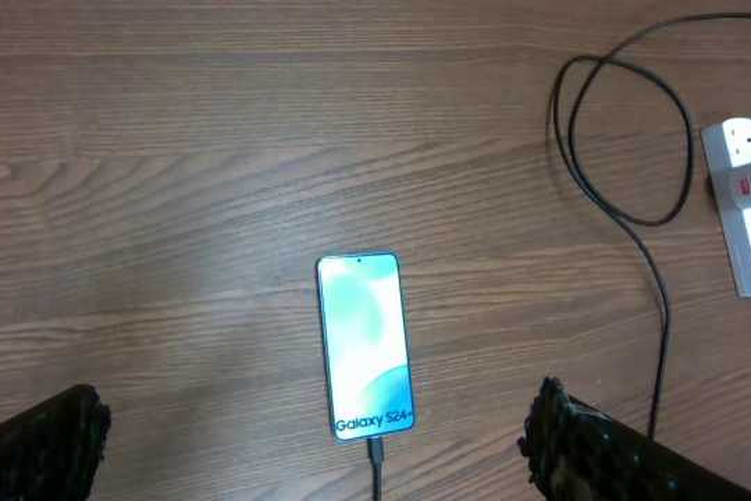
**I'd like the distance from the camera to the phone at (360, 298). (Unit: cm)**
Depth: 40 centimetres.

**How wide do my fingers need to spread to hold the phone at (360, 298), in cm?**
I'd put it at 8 centimetres.

